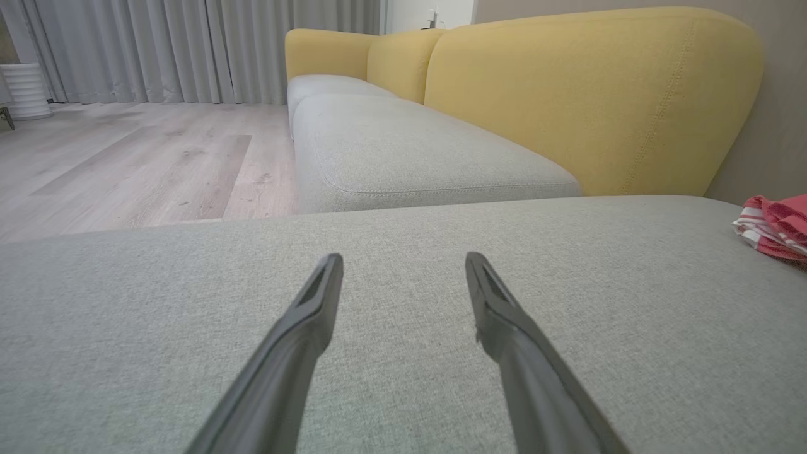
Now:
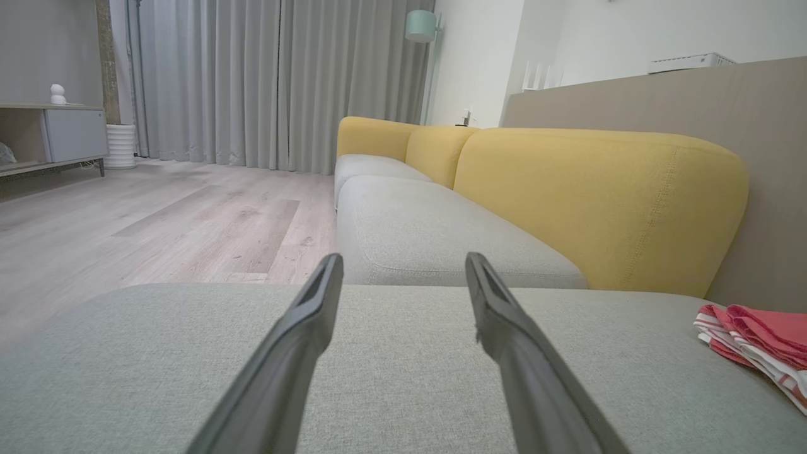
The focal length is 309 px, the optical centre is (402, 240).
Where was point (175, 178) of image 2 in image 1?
[101, 123]
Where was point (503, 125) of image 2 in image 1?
[476, 21]
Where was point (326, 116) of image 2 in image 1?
[269, 36]
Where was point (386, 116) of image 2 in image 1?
[339, 27]
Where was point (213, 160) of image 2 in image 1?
[144, 98]
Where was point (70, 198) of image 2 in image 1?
out of view
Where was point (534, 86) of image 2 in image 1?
out of view
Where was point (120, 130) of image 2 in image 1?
[21, 71]
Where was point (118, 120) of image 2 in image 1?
[16, 58]
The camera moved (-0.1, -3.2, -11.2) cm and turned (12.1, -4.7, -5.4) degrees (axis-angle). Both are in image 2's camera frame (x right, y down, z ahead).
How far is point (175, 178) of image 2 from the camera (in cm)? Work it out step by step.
Match in image 1: (101, 123)
Lens distortion: too large to triangulate
Depth ~ 244.8 cm
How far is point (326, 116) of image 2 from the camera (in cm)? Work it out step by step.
Match in image 1: (269, 36)
Lens distortion: small
Without the rotation = (269, 36) rotated by (-12.1, 4.7, 5.4) degrees = (324, 115)
Shift in x = 324 - 326 = -2 px, too small to triangulate
Depth ~ 338.9 cm
